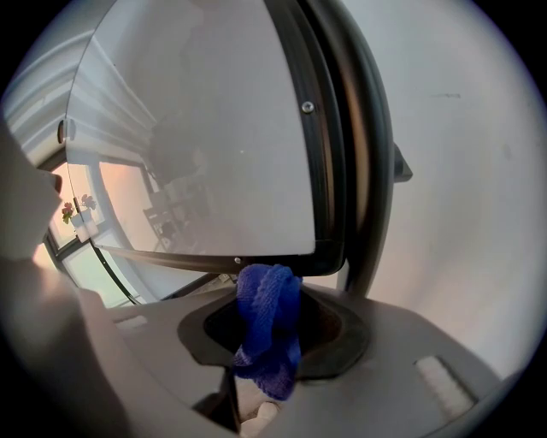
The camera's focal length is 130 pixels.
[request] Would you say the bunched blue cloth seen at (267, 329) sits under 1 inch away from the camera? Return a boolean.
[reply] false
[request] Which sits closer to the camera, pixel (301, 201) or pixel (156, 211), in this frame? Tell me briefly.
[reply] Depth-wise, of pixel (301, 201) and pixel (156, 211), the nearer is pixel (301, 201).
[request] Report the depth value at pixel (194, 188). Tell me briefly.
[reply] The distance between the lens and pixel (194, 188) is 3.2 inches.
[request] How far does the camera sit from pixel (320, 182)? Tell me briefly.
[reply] From the viewpoint of this photo, pixel (320, 182) is 2.6 inches away.
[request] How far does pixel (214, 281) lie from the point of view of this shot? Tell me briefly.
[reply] From where the picture was taken, pixel (214, 281) is about 49.1 inches away.
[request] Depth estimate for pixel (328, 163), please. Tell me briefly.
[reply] Pixel (328, 163) appears at a camera distance of 2.4 inches.
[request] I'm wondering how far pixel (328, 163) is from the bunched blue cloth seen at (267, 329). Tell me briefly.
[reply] The 3D distance between the bunched blue cloth seen at (267, 329) and pixel (328, 163) comes to 3.9 inches.
